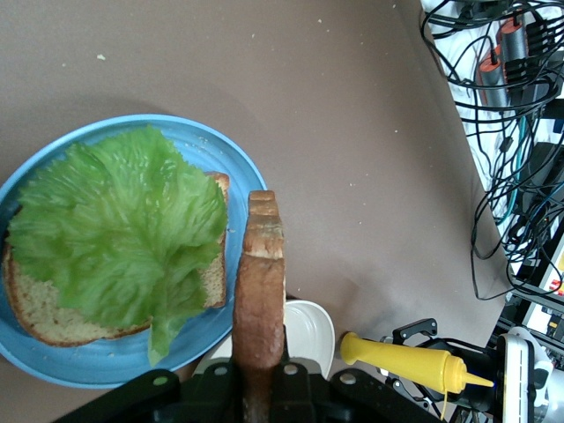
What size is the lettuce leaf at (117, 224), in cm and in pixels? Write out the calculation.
Actual span ≈ 14.3 cm
Edges: (46, 166), (205, 296)
Span in the image = sqrt((205 - 46)^2 + (296 - 166)^2) = 205 px
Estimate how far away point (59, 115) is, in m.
0.202
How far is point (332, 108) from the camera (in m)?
0.343
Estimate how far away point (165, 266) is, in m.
0.233
